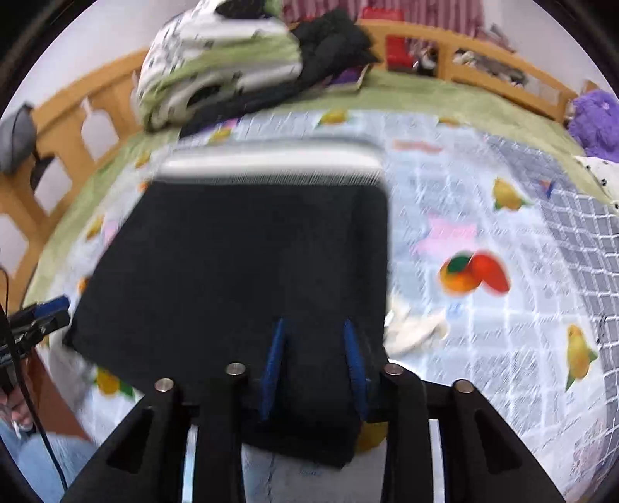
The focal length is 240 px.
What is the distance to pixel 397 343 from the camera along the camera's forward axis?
167 millimetres

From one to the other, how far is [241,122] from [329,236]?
1.539 feet

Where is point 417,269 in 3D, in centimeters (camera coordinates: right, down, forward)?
(9.5, 0.5, 20.8)

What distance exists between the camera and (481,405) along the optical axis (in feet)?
0.172

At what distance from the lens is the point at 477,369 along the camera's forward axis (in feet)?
0.470

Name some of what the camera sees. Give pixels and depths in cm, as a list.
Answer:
- small white cloth (414, 329): 16.8 cm

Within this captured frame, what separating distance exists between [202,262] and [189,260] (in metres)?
0.015

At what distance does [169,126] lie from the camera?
24.52 inches

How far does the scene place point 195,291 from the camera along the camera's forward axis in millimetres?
169

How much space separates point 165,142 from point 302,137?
1.491 feet

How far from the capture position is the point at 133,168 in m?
0.456

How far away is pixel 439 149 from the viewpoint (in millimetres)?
319

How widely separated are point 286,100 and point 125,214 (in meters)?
0.486

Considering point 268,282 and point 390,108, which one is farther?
point 390,108

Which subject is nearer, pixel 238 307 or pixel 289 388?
pixel 289 388

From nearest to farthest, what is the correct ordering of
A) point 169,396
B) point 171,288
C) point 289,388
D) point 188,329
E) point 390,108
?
1. point 169,396
2. point 289,388
3. point 188,329
4. point 171,288
5. point 390,108

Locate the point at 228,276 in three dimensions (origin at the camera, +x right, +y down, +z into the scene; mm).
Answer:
(-65, 10, 172)

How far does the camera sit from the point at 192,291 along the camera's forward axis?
0.554 feet
